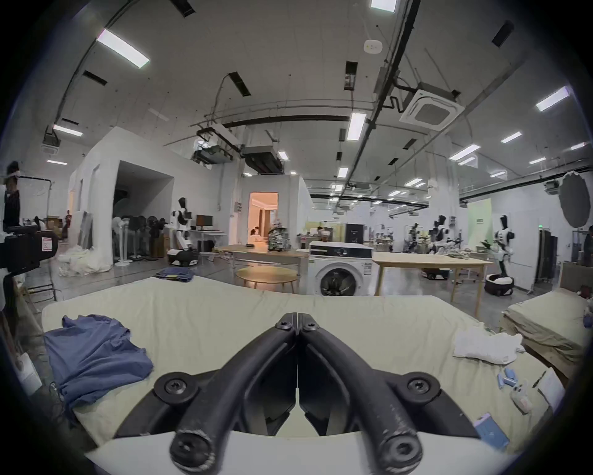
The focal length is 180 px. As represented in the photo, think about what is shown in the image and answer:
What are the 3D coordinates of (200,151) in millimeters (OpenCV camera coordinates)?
(-3323, -2993, 5070)

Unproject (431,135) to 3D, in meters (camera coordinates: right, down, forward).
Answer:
(5.436, -4.126, 4.893)

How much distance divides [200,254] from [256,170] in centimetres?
370.2

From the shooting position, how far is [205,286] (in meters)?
1.020

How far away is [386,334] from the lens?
23.13 inches

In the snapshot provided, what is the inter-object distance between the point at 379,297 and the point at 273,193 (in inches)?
250.72

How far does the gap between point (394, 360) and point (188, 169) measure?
6.424 meters

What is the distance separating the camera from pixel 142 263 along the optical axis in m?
3.140

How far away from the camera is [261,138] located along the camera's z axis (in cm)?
741.7

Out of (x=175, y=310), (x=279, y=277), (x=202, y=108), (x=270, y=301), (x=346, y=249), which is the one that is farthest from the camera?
(x=202, y=108)

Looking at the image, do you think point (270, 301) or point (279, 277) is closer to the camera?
point (270, 301)

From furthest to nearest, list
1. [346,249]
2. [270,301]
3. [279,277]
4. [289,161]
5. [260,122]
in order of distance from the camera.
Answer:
[289,161]
[260,122]
[279,277]
[346,249]
[270,301]

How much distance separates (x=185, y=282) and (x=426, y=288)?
398.9 cm

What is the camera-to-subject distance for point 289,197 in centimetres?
665.7

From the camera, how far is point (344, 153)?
329.34 inches

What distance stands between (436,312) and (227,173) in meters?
7.093

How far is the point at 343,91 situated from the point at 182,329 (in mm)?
6264

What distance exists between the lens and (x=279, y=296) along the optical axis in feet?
3.324

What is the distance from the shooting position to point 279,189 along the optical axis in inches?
263.91

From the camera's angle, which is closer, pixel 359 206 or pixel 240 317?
pixel 240 317

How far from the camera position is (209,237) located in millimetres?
5653

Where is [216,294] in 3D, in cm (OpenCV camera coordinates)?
(-46.2, 32.9, 91.6)

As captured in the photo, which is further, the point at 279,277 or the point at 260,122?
the point at 260,122
